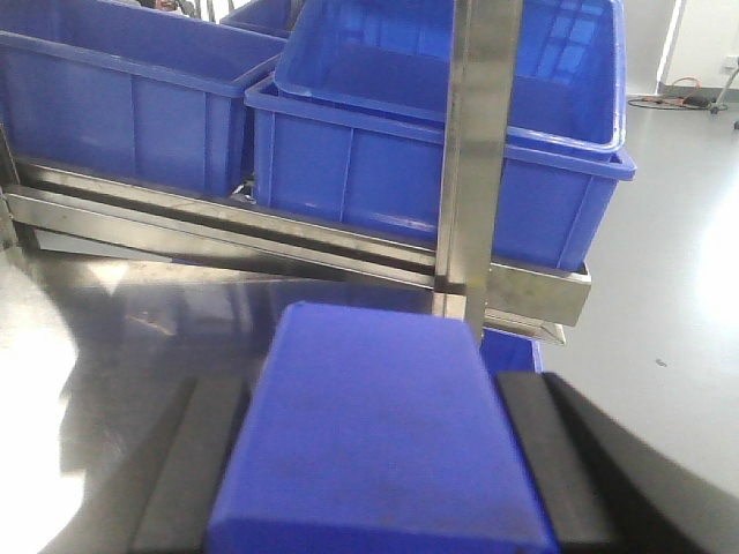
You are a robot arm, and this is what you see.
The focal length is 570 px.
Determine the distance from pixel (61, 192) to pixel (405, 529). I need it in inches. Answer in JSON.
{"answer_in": 32.5}

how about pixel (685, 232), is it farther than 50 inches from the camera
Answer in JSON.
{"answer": true}

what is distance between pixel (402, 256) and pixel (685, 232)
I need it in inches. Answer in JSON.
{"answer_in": 85.7}

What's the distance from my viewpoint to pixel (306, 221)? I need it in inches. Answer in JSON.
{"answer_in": 29.3}

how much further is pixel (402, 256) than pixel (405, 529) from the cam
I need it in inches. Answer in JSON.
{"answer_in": 26.2}

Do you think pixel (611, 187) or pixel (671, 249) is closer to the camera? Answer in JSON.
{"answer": "pixel (611, 187)"}

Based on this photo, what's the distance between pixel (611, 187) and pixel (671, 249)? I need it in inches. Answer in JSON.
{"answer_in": 75.3}

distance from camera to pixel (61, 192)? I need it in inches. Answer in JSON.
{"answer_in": 30.3}

